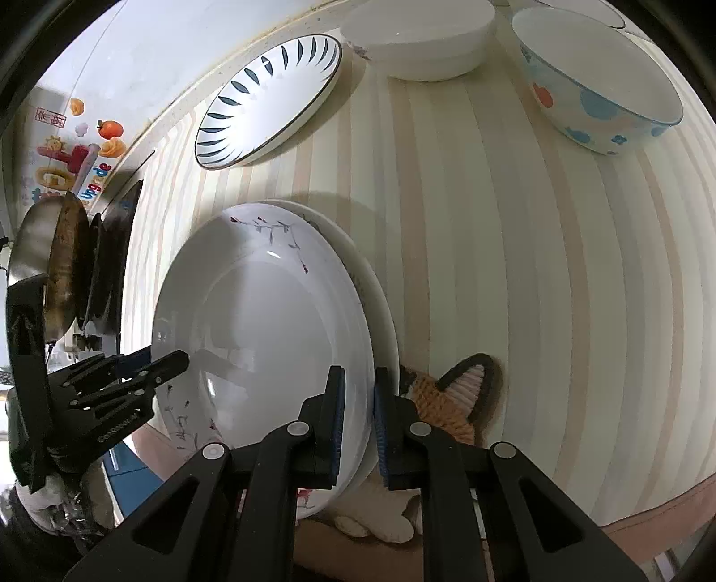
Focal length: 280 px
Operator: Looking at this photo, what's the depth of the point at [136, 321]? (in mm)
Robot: 304 mm, roughly.
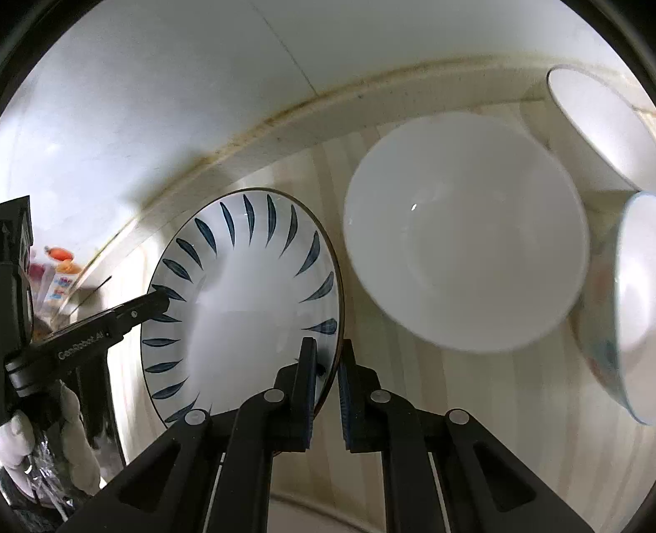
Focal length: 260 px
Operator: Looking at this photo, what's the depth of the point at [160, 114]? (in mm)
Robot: 141 mm, roughly.
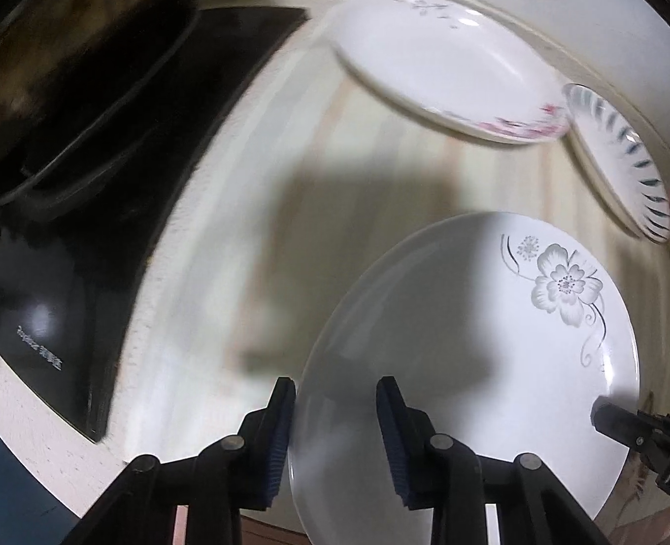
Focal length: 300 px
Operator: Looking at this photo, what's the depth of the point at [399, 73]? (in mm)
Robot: 214 mm, roughly.
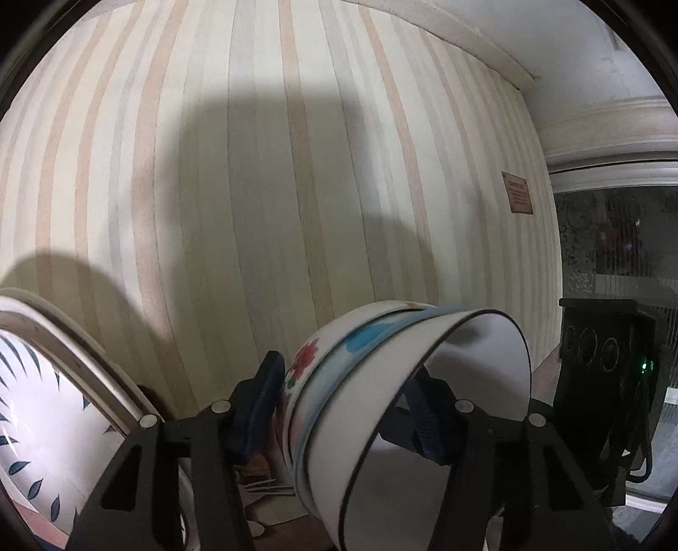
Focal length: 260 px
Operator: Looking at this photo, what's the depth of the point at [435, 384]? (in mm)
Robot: 88 mm, roughly.
